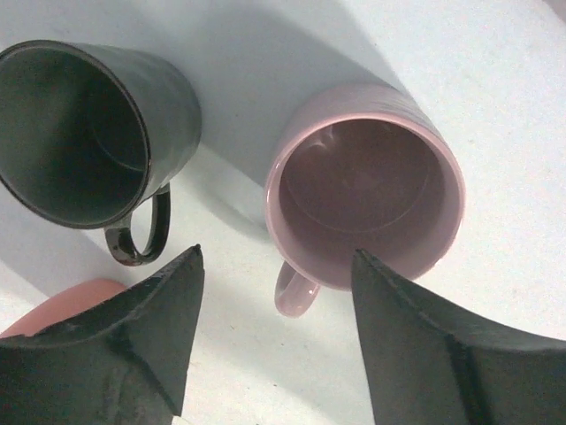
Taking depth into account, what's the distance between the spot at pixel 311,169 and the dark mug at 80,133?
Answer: The 3D distance between the spot at pixel 311,169 and the dark mug at 80,133 comes to 15.3 cm.
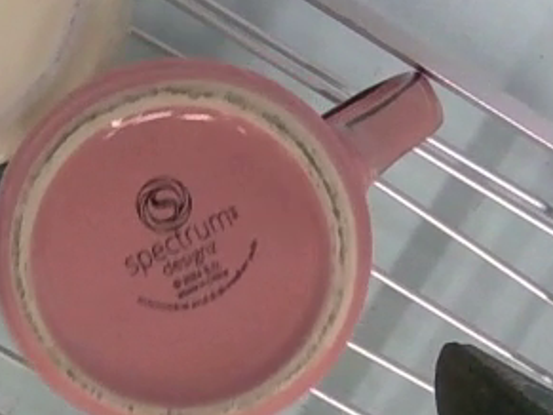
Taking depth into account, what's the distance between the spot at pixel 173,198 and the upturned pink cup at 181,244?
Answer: The 3D distance between the spot at pixel 173,198 and the upturned pink cup at 181,244 comes to 1.0 cm.
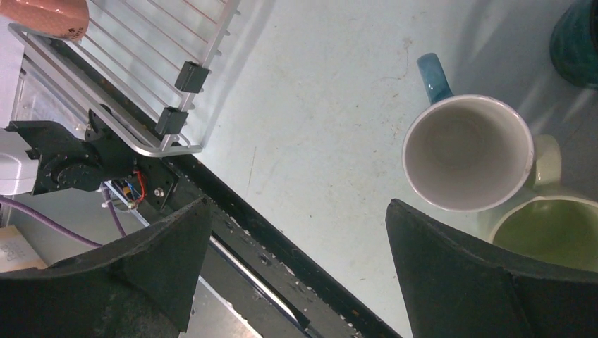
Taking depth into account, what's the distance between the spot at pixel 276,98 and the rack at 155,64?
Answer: The 3D distance between the spot at pixel 276,98 and the rack at 155,64 comes to 20.4 cm.
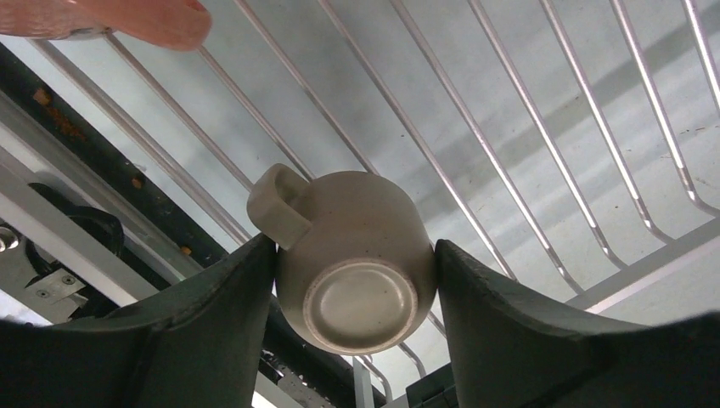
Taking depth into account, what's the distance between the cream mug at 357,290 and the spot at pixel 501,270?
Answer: The 3D distance between the cream mug at 357,290 and the spot at pixel 501,270 comes to 15.9 cm.
